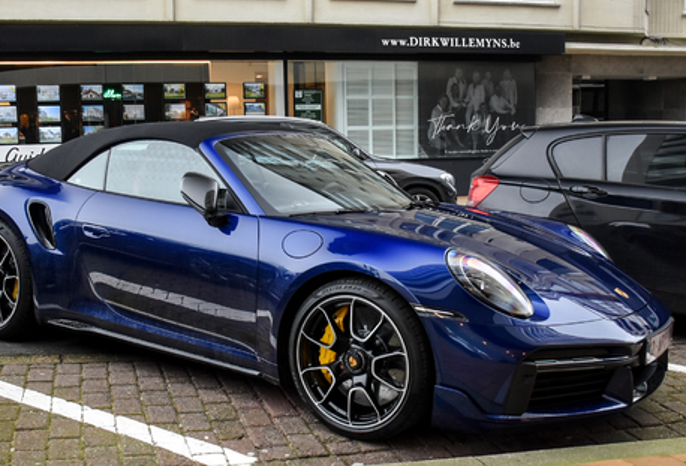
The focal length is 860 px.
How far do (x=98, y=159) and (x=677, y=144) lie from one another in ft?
12.5

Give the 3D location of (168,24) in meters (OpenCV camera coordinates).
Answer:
(-3.50, -4.17, 17.11)

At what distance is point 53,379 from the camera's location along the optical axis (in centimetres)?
442

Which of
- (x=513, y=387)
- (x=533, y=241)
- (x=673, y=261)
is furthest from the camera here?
(x=673, y=261)

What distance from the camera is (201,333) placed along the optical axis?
4.19m

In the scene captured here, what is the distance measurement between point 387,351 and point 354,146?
8.25m

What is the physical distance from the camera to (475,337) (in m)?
3.47

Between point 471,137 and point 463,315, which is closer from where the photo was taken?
point 463,315

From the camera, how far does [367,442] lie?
376 centimetres

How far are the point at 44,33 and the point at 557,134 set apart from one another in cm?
1288

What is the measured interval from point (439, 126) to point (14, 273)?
1539cm

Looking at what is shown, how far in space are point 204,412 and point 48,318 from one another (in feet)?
4.39

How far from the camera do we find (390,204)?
4.61 metres

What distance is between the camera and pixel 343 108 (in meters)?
19.0

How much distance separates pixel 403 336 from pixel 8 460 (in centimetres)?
167

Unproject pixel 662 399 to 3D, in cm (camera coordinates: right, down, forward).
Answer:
(163, 85, 445)

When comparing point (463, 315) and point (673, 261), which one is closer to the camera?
point (463, 315)

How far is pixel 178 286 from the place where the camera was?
167 inches

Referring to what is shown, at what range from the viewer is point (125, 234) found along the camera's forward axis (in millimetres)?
4469

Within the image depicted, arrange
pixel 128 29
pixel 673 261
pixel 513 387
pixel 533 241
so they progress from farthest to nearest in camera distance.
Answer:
pixel 128 29
pixel 673 261
pixel 533 241
pixel 513 387

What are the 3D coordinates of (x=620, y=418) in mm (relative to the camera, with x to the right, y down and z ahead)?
(1319, 883, 4147)

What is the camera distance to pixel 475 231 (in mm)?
4214

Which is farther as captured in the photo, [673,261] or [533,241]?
[673,261]
